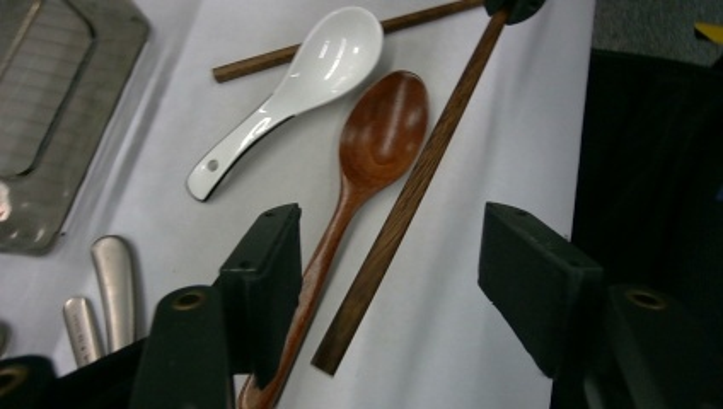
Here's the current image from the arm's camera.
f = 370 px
**Question:** How far away does the white ceramic spoon at (333,58) sit from the point where this was shot?
**Answer:** 200 millimeters.

**Question:** how far away is pixel (524,123) from the camera in this shot
**Answer:** 203 millimeters.

**Question:** How far from the white ceramic spoon at (333,58) is the wooden spoon at (384,128)?
**Answer:** 52 millimeters.

**Question:** Estimate the camera's range to pixel (594,236).
**Answer:** 227 millimeters.

